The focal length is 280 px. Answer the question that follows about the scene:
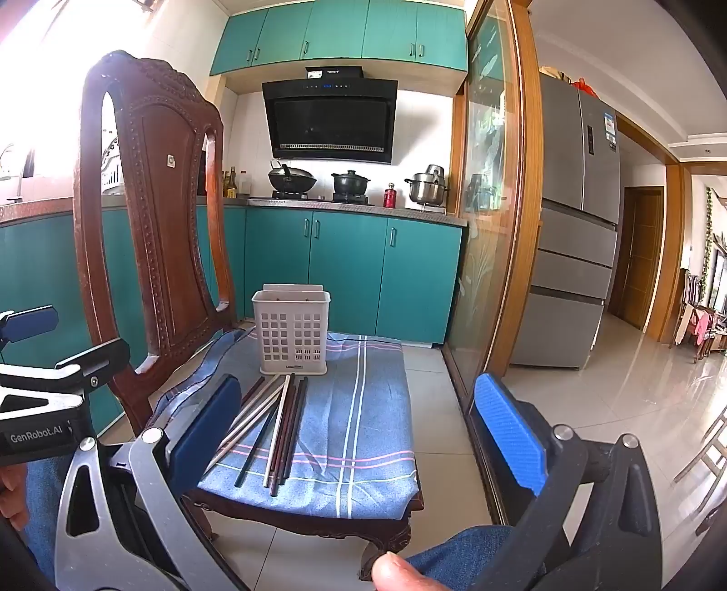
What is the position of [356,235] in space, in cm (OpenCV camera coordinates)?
(-1.9, -34.1, 155.7)

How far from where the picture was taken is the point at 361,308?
5.503 feet

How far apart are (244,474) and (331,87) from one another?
1953 millimetres

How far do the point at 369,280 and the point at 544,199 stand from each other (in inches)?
44.54

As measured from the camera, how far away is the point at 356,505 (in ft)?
0.85

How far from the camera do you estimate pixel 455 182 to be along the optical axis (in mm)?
1813

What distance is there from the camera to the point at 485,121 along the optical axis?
120.3cm

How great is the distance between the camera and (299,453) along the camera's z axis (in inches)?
13.45

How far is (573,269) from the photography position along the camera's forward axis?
1.31 m

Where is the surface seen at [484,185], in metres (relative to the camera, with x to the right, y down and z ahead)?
(0.641, -0.571, 1.261)

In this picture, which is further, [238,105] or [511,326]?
[238,105]

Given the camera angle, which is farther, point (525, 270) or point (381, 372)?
point (525, 270)

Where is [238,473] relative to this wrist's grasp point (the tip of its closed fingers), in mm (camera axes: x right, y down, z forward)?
(-162, 197, 159)

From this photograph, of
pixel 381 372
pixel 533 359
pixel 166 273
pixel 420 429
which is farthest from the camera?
pixel 533 359

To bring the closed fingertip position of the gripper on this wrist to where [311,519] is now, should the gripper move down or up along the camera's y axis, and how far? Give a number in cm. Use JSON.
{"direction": "down", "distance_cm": 24.8}

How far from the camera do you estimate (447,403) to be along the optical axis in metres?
1.21

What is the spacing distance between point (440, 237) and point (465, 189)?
0.42 m

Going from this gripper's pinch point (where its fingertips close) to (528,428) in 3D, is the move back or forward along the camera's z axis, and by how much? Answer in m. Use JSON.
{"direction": "back", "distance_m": 0.058}

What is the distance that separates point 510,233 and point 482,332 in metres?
0.44

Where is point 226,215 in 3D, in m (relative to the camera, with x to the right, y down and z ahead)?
(-0.718, -0.435, 1.339)

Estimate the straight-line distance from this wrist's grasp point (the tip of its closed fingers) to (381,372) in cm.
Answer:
45.5

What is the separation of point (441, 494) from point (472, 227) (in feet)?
4.30

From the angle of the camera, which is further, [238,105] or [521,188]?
[238,105]

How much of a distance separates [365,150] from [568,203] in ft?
4.61

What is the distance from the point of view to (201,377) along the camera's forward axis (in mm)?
477

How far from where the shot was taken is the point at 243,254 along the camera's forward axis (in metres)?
1.59

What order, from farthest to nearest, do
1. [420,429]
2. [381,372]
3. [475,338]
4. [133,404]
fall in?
[475,338], [420,429], [381,372], [133,404]
